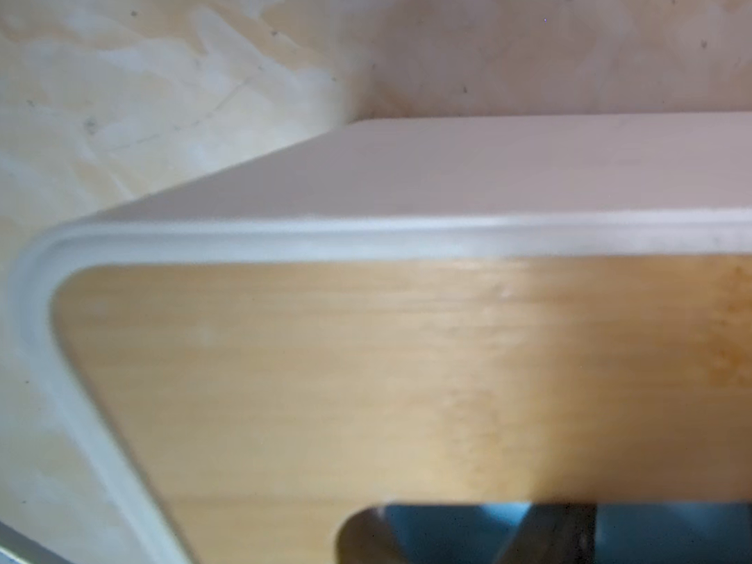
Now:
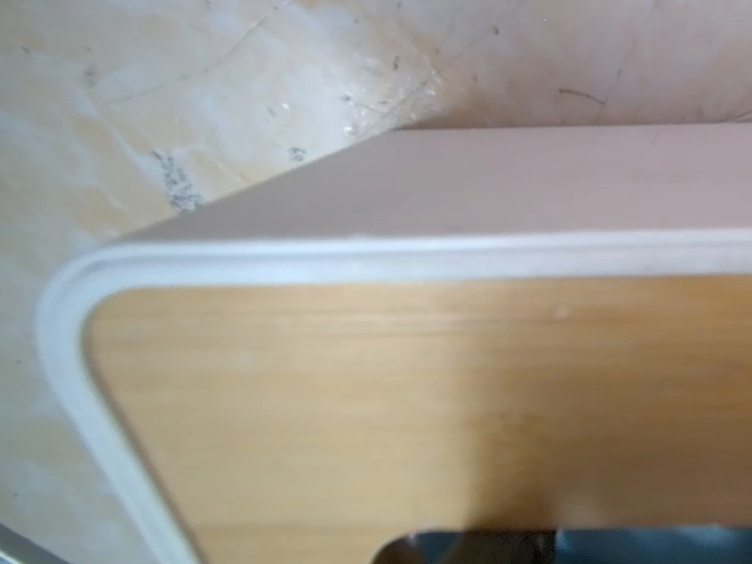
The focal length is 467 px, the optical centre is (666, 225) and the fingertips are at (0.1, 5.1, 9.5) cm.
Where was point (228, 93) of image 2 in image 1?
[218, 143]
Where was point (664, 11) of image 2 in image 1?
[620, 74]
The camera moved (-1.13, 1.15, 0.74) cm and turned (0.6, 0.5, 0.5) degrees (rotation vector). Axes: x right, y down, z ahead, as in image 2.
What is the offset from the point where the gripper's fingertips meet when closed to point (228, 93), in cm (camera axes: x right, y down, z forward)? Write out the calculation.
In image 1: (218, 143)
Lens distortion: small
Corrected for the turn = (218, 143) rotated by (-0.6, -0.5, -0.5) degrees = (210, 151)
Parallax in y = 151 - 93 = 58 px
Pixels from centre = 151 - 225 = -74 px
Depth = (focal length * move down - pixels from centre * move ahead) / parallax = (467 * 1.15 - (-74) * 0.74) / 58 = (537.05 - (-54.76)) / 58 = 591.81 / 58 = 10.2 cm
Right of the camera ~ -9.6 cm
Down from the camera ~ -2.7 cm
From the fingertips = (right, down, depth) - fingertips = (-9.6, -2.7, 10.2) - (0.1, 5.1, 9.5) = (-9.7, -7.8, 0.7) cm
Between the fingers? no
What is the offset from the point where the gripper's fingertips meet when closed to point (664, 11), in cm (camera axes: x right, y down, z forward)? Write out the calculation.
In image 1: (620, 74)
Lens distortion: small
Corrected for the turn = (620, 74) rotated by (-0.6, -0.5, -0.5) degrees = (615, 80)
Parallax in y = 80 - 11 = 69 px
Pixels from centre = 80 - 225 = -145 px
Depth = (focal length * move down - pixels from centre * move ahead) / parallax = (467 * 1.15 - (-145) * 0.74) / 69 = (537.05 - (-107.3)) / 69 = 644.35 / 69 = 9.3 cm
Right of the camera ~ 0.0 cm
Down from the camera ~ -4.0 cm
From the fingertips = (right, down, depth) - fingertips = (0.0, -4.0, 9.3) - (0.1, 5.1, 9.5) = (-0.1, -9.1, -0.2) cm
Between the fingers? no
